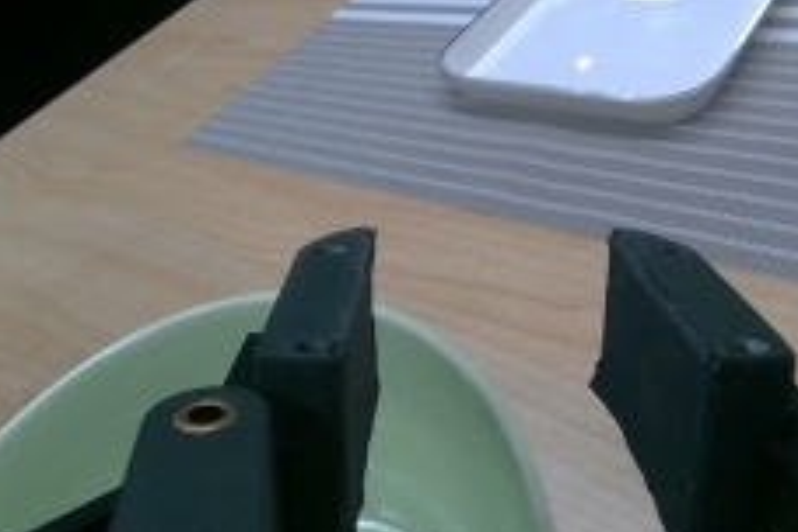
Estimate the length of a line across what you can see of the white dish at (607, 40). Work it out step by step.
Actual size: about 14.8 cm
Edge pixels: (463, 33), (750, 33)
Apparent size = 750 - 463 = 287 px
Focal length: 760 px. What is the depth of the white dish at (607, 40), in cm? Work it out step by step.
Depth = focal length * actual size / apparent size = 760 * 14.8 / 287 = 39.2 cm
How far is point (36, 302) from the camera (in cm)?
38.6
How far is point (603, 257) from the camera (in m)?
0.293
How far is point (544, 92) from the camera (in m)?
0.358
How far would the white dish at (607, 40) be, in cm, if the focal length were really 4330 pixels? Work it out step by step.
Depth = focal length * actual size / apparent size = 4330 * 14.8 / 287 = 223.3 cm
